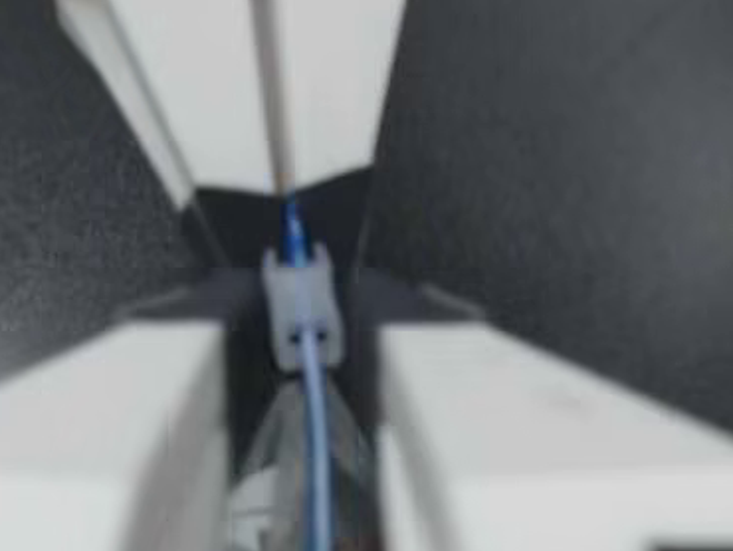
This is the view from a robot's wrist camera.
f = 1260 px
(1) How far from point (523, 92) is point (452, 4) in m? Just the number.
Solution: 0.036
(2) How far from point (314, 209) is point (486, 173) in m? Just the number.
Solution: 0.183
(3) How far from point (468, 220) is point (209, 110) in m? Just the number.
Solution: 0.182
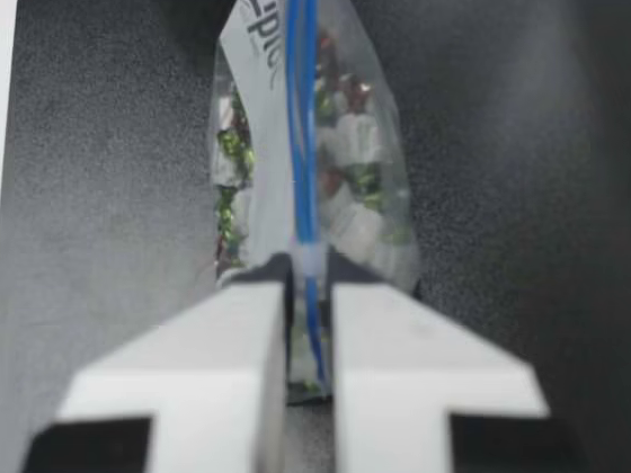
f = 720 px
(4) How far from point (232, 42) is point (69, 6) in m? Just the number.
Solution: 0.122
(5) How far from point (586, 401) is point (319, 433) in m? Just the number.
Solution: 0.107
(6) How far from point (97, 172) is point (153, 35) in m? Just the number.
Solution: 0.075
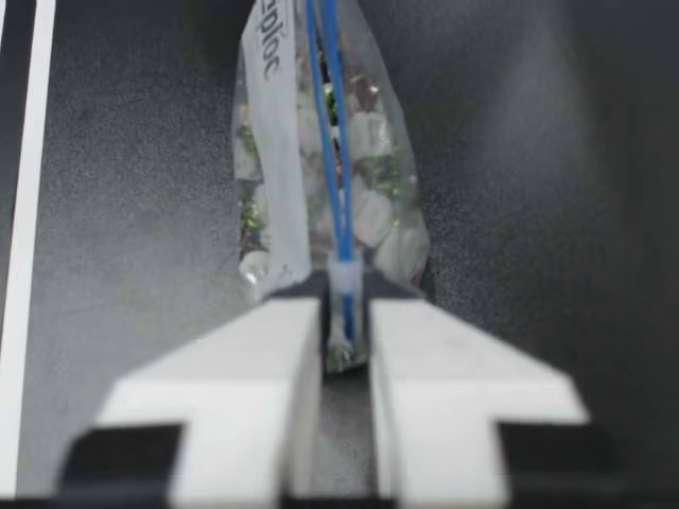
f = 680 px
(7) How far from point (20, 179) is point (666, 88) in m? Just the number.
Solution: 0.323
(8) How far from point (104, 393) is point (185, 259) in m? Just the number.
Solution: 0.068
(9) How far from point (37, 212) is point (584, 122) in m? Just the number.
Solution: 0.268
